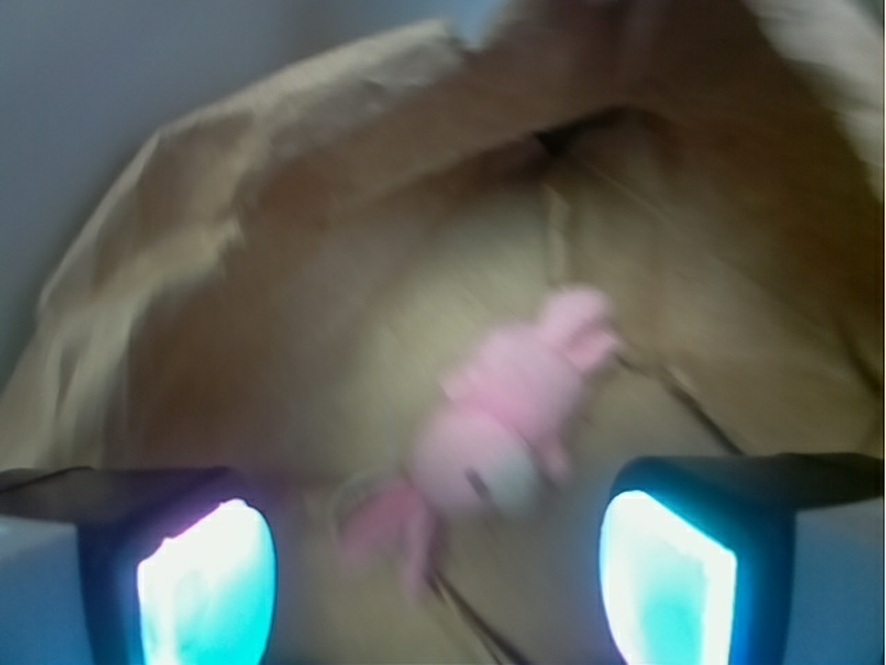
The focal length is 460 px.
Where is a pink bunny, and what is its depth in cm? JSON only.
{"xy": [487, 446], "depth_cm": 12.8}
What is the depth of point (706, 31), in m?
0.075
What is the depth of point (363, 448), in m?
0.160
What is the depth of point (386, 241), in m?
0.160
